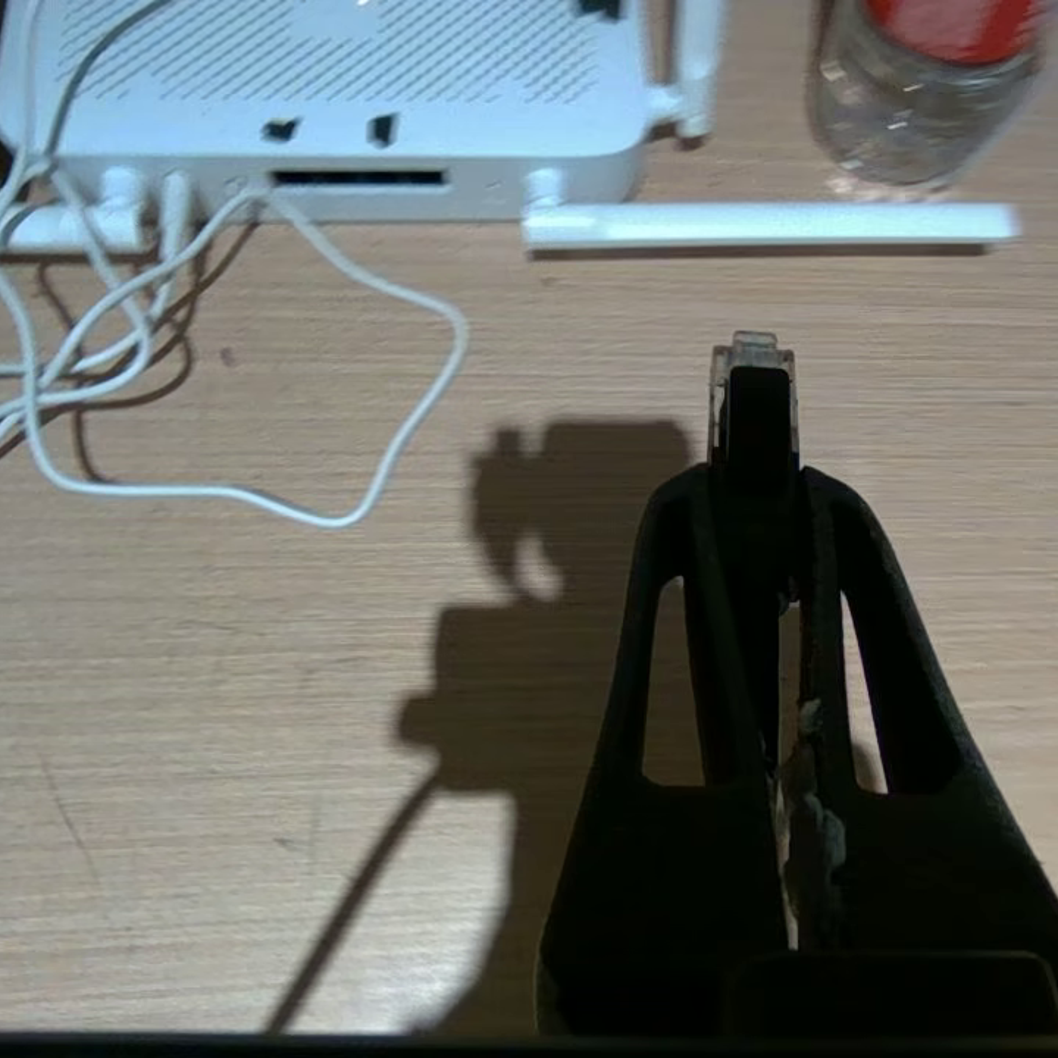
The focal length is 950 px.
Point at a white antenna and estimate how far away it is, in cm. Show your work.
Pixel: (767, 224)
Opposite edges: (522, 228), (1017, 222)
Size in pixels = √((1017 − 522)² + (228 − 222)²) = 495 px
True size ≈ 17.5 cm
Depth = focal length × true size / size in pixels = 950 × 17.5 / 495 = 33.6 cm
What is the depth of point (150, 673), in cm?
28.7
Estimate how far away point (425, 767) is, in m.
0.282
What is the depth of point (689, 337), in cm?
33.4
